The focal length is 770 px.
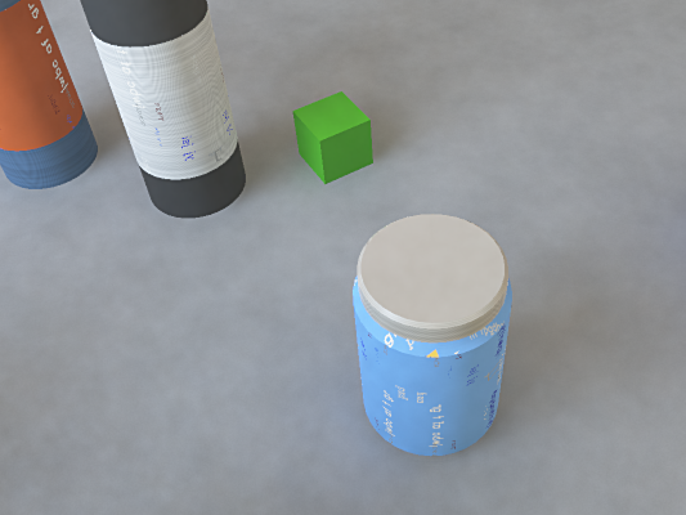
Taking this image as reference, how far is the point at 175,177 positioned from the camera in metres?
0.556

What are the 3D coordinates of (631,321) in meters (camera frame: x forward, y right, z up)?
(0.495, 0.185, -0.041)

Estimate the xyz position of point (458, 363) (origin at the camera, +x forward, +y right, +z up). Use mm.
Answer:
(371, 55, -51)

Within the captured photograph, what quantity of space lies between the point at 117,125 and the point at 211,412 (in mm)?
308

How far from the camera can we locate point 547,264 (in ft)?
1.743

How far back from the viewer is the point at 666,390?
1.508ft

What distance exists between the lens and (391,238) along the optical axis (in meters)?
0.390

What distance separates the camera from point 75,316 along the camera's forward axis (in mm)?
533

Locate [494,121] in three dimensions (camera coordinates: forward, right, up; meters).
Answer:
(0.637, 0.126, 0.113)

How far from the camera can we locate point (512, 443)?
0.445 metres

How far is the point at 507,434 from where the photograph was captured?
1.473 feet

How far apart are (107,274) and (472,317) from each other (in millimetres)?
303

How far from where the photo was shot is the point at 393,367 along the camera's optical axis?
0.382m

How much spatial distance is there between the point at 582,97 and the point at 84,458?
47.6 cm

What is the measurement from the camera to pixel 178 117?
20.41 inches

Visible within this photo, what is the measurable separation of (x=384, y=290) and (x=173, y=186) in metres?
0.251

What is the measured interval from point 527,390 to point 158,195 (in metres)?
0.300
